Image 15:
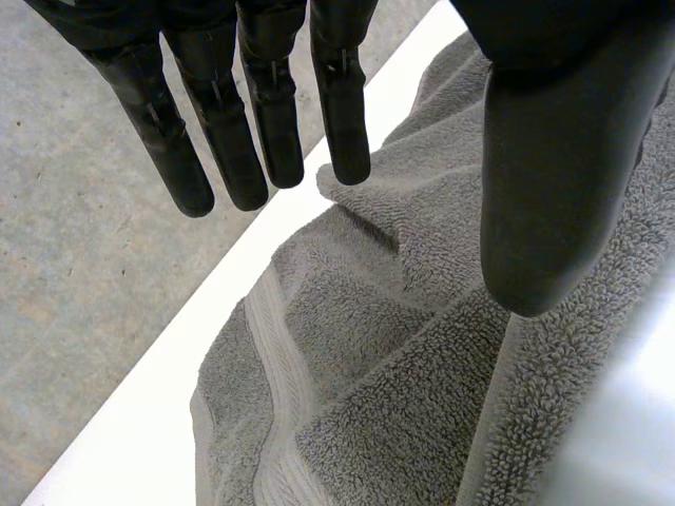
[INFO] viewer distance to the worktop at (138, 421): 17.6 in
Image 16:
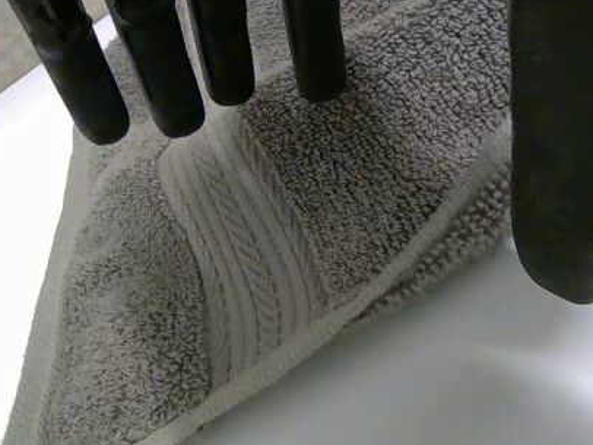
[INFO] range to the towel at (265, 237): 6.2 in
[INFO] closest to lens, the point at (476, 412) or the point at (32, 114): the point at (476, 412)
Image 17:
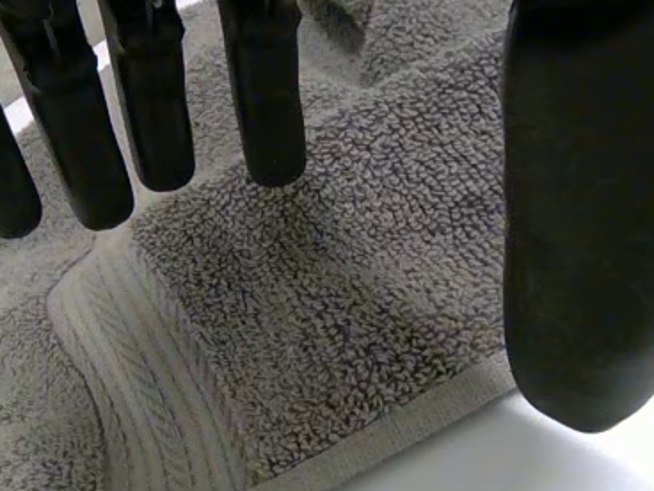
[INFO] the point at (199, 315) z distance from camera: 6.6 in
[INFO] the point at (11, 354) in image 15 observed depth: 21.0 in
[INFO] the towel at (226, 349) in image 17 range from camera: 6.3 in
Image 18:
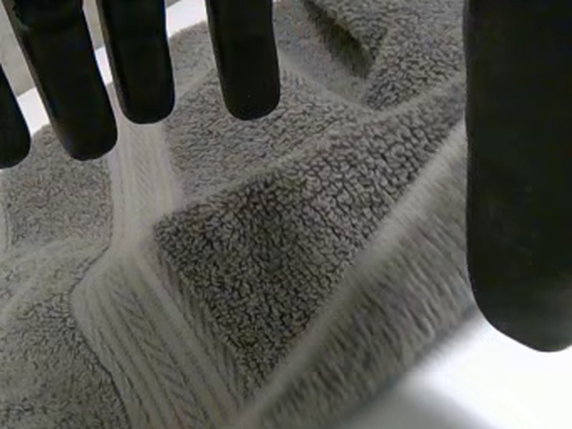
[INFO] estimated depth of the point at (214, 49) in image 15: 4.3 in
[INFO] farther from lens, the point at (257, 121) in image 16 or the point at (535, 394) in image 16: the point at (257, 121) in image 16
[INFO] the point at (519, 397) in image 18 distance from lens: 5.7 in
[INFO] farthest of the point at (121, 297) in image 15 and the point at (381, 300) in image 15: the point at (121, 297) in image 15
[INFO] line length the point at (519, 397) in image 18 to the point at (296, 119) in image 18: 5.4 in
